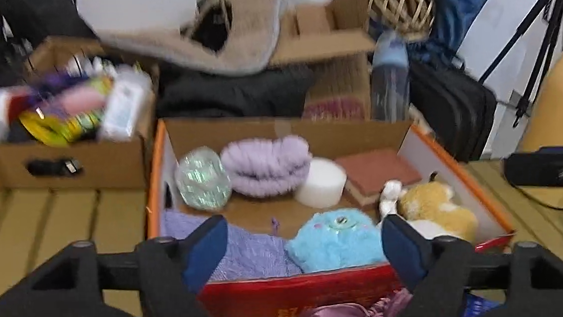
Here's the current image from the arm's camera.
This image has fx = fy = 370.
[request] Cutting a strip off one side of this photo to lose the yellow plush at (437, 209) but keep the white foam round, which side should I cut, left or right?
[reply] right
[request] Once the picture is rotated 180 degrees, which would have the larger top-origin y pixel value, the wicker ball or the white foam round?
[reply] the wicker ball
[request] Pushed sideways the long way to the frame's border, which border does the wicker ball hit, right or left?
[reply] left
[request] If the yellow plush at (437, 209) tows the white foam round behind it, which way is the pair heading in the image, left or right?
[reply] right
